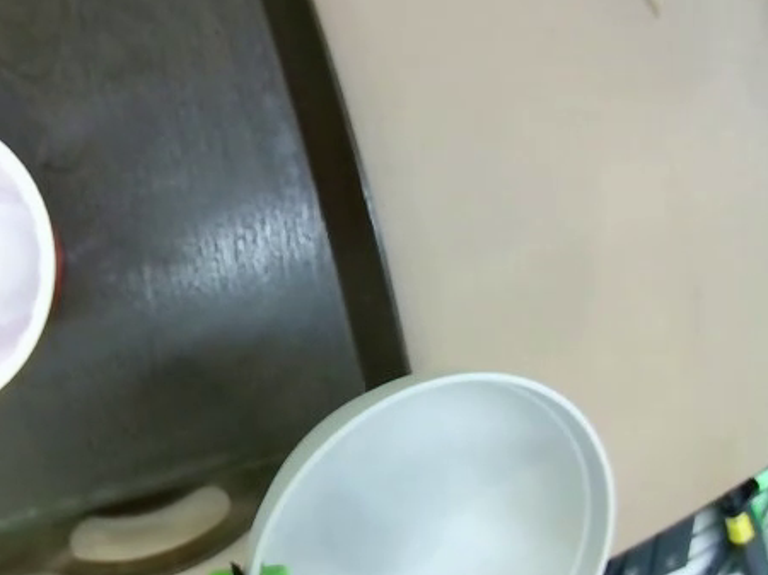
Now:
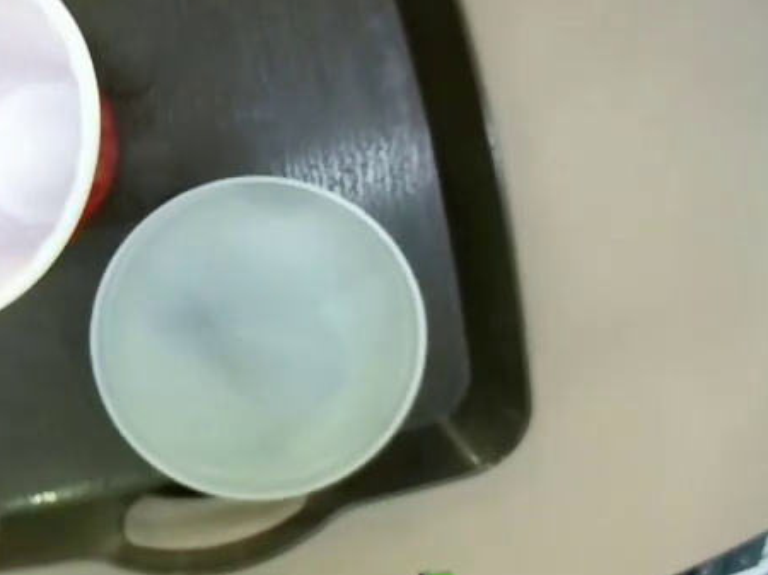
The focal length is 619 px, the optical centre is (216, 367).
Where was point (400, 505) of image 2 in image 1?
hidden
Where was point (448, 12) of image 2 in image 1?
[330, 88]
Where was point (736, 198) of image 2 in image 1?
[611, 225]
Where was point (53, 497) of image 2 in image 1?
[5, 523]
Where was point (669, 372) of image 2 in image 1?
[557, 385]
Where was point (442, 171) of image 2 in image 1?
[329, 223]
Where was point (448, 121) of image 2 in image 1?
[332, 181]
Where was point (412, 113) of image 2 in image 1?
[301, 176]
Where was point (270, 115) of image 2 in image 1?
[182, 183]
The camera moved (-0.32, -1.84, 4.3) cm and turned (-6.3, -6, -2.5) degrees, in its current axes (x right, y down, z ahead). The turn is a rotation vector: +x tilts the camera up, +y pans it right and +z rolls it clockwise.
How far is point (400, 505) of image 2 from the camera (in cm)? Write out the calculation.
Match in image 1: hidden, so can't triangulate
Estimated depth ≈ 28.4 cm
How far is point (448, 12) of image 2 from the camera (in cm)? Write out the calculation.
Match in image 1: (330, 88)
Lens distortion: too large to triangulate
Estimated depth ≈ 20.2 cm
